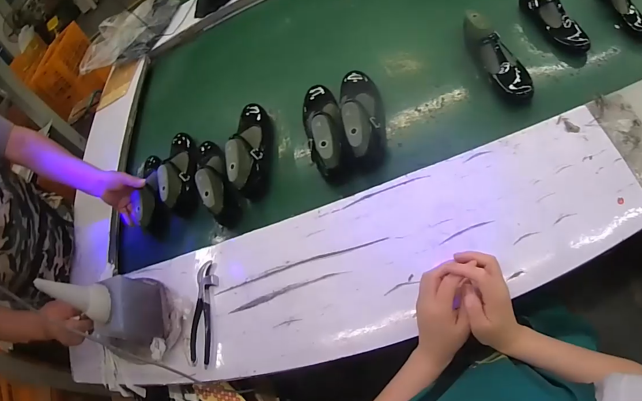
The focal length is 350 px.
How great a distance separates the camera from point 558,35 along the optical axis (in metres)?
0.577

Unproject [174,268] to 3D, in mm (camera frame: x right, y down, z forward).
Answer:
(-311, 146, 686)

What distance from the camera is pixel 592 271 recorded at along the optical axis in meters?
0.875

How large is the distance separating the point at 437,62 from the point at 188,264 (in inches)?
26.50

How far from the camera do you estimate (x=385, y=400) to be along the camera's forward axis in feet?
1.393

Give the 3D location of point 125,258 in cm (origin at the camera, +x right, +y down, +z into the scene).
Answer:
(-51.0, 16.2, 80.2)

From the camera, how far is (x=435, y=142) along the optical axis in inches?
24.66

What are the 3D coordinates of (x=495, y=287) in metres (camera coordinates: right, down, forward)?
(0.204, 0.112, 0.382)

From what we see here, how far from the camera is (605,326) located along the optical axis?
896mm

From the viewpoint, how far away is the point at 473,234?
0.481 m

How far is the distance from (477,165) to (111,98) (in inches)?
51.17

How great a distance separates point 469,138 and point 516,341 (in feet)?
1.238

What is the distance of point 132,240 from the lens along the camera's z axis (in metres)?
0.800

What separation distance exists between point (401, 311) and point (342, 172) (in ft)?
0.972

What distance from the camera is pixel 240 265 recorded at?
0.618 metres

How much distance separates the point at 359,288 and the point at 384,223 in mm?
108

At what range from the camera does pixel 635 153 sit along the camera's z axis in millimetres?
401
